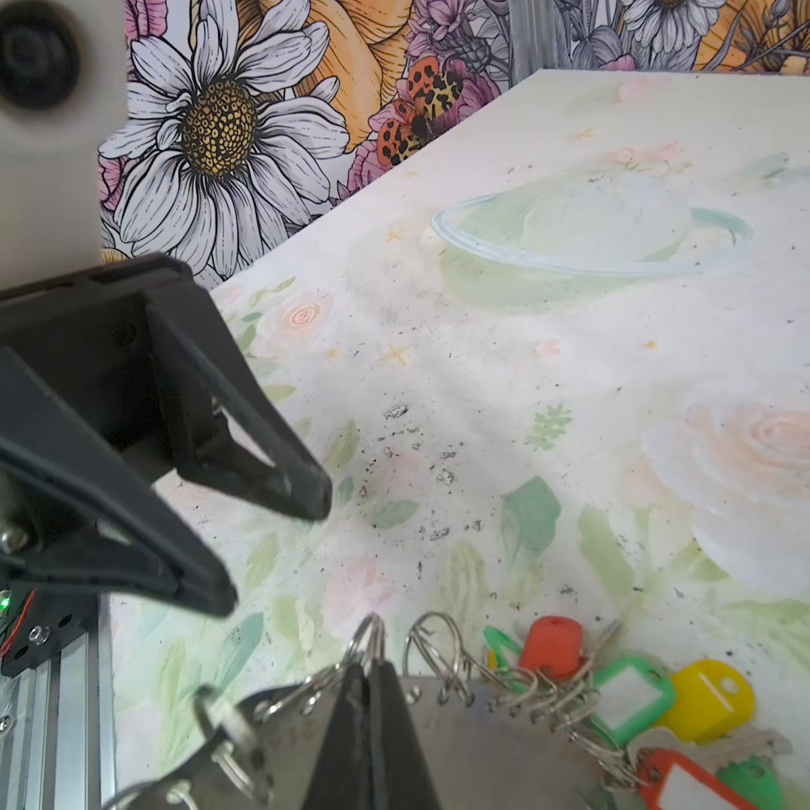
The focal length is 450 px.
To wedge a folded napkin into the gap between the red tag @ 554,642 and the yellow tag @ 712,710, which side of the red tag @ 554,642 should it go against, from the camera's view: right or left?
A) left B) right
B
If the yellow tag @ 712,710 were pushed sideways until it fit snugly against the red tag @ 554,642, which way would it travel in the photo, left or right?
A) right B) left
B
